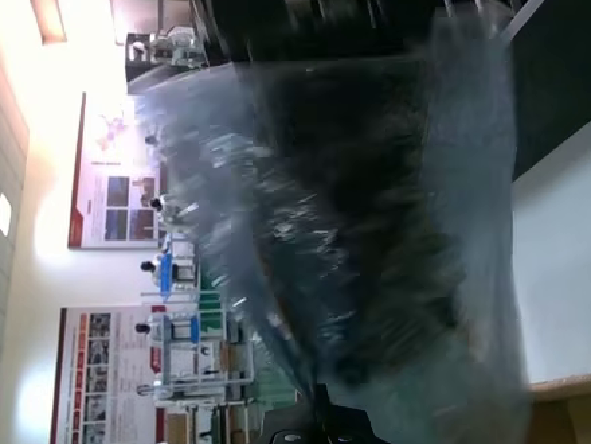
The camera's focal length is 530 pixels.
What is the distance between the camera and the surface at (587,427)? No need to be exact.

487 millimeters

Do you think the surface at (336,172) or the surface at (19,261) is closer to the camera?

the surface at (336,172)

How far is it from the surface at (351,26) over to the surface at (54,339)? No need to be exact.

7047 millimeters

